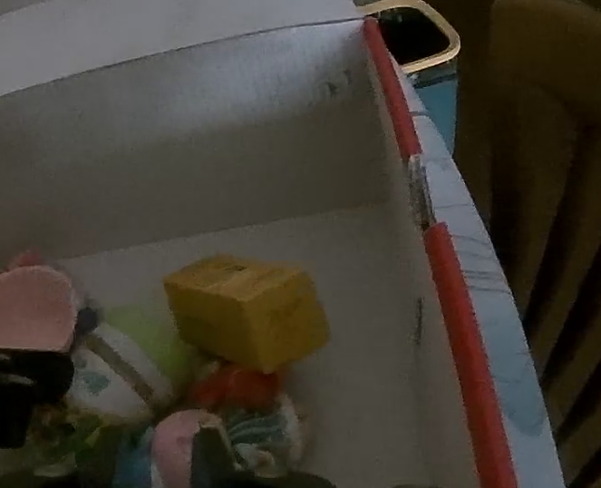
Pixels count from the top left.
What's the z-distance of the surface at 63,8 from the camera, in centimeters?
52.8 centimeters
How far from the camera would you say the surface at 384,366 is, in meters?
0.275 meters
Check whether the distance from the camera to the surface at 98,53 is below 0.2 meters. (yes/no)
no
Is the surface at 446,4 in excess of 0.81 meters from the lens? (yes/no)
yes
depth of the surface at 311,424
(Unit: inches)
10.3 inches
